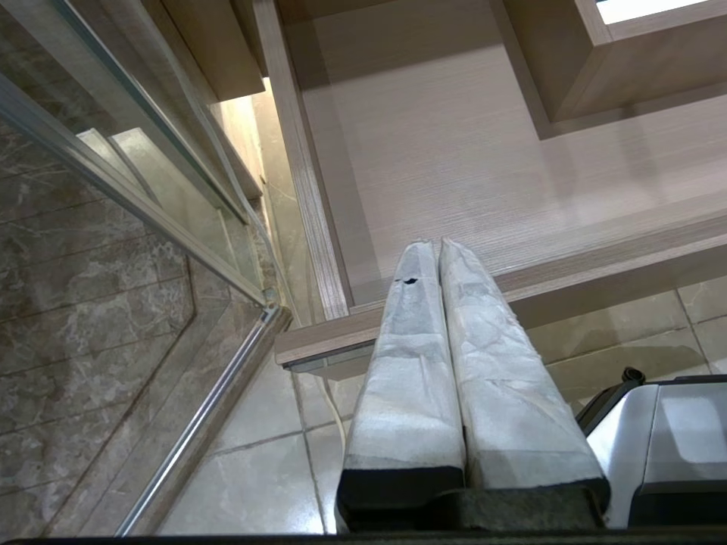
Q1. Give me the depth of the spot at pixel (301, 445). No need to be exact.
A1. ~66 centimetres

Q2. Give me the depth of the spot at pixel (291, 212). No need to be exact.
A2. ~76 centimetres

Q3. How much farther off is the spot at pixel (236, 334) than the spot at pixel (693, 78)? No need to be exact.
A3. ~20 centimetres

